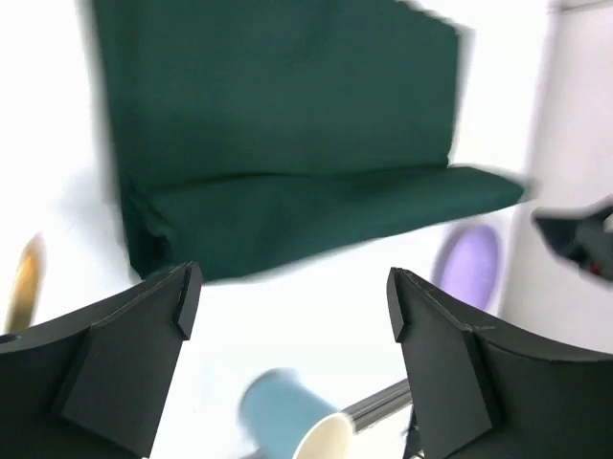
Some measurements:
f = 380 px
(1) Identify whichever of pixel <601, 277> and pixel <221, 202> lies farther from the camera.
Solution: pixel <601, 277>
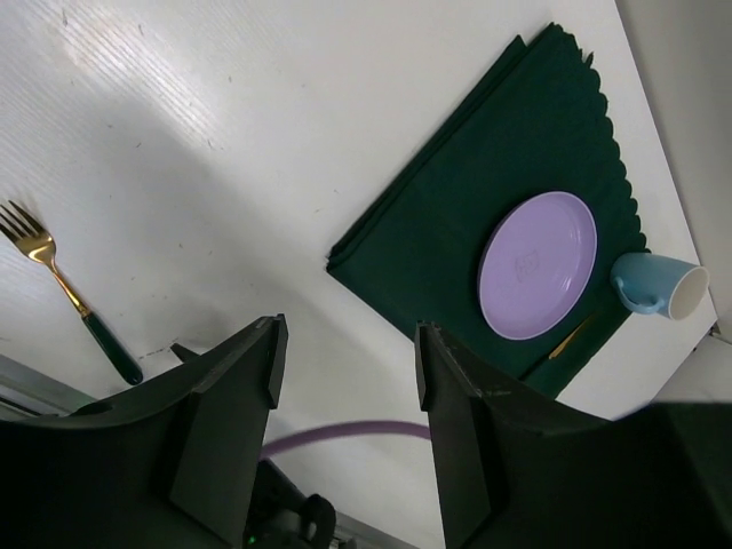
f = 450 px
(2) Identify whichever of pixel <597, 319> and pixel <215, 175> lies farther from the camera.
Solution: pixel <597, 319>
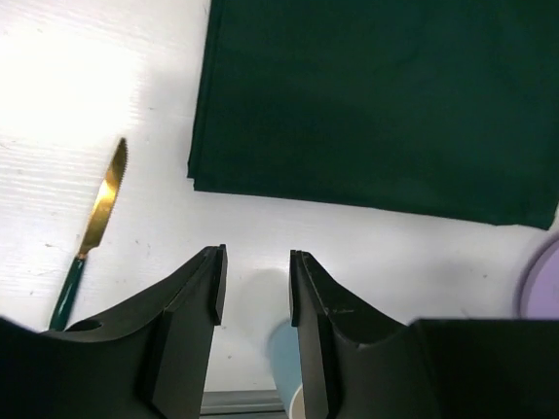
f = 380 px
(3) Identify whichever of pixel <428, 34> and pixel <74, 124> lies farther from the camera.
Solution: pixel <428, 34>
